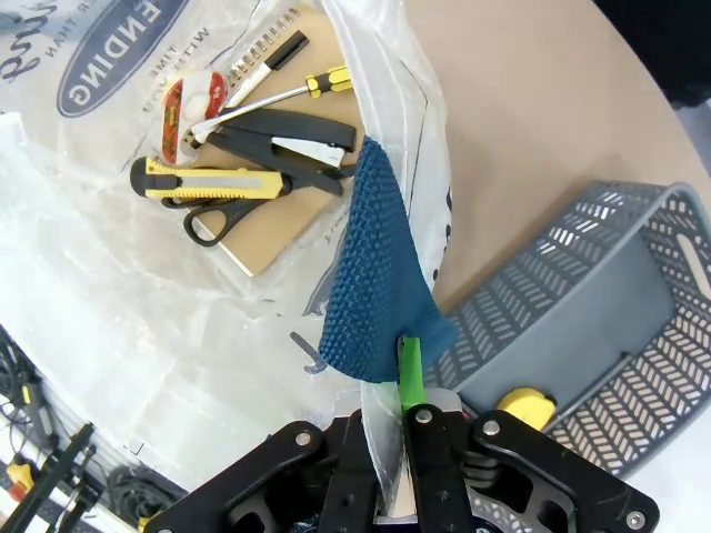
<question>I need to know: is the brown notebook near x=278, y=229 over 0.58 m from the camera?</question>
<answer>No.</answer>
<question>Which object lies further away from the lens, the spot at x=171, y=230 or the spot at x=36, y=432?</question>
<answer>The spot at x=36, y=432.</answer>
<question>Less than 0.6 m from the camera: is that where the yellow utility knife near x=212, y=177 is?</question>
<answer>Yes.</answer>
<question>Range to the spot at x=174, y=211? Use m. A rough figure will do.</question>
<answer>0.36 m.</answer>
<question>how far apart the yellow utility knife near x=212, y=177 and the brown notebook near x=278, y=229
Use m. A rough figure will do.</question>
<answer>0.07 m.</answer>
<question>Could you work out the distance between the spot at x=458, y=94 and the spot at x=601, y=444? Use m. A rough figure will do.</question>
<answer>0.38 m.</answer>
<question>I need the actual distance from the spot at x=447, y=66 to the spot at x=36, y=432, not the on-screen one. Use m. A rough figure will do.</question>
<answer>1.03 m.</answer>
